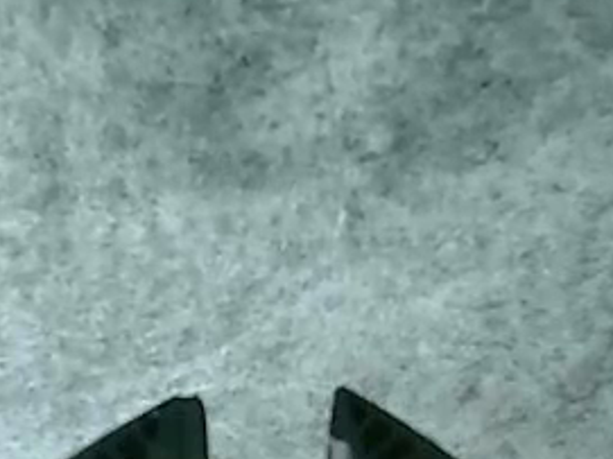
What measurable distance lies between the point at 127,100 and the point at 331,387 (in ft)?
0.20

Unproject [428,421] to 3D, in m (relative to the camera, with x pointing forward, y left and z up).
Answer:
(0.174, -0.021, -0.033)

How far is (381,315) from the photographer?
0.16 m

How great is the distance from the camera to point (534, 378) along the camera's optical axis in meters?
0.17

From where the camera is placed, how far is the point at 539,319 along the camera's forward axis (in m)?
0.16

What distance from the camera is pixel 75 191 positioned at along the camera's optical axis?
13.7cm

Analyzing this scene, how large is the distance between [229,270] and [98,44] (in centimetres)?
4.0

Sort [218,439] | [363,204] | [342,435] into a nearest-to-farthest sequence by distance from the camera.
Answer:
[342,435]
[363,204]
[218,439]

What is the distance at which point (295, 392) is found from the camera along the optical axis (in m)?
0.17

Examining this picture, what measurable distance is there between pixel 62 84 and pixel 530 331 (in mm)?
83

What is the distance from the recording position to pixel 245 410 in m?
0.17

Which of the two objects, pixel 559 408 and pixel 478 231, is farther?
pixel 559 408

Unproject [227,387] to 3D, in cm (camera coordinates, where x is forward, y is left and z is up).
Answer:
(16.2, 1.3, -2.5)

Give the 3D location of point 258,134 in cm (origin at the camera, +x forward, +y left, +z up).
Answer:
(13.6, 0.6, 1.3)

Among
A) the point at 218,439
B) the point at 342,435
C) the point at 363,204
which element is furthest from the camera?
the point at 218,439

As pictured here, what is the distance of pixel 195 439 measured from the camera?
12.2 centimetres

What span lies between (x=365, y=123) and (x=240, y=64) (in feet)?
0.06

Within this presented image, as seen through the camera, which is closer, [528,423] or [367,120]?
[367,120]

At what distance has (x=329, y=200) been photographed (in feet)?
0.47

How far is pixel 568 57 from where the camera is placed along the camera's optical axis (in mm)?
136

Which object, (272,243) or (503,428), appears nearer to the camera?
(272,243)

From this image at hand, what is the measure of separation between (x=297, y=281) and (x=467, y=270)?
0.085 ft
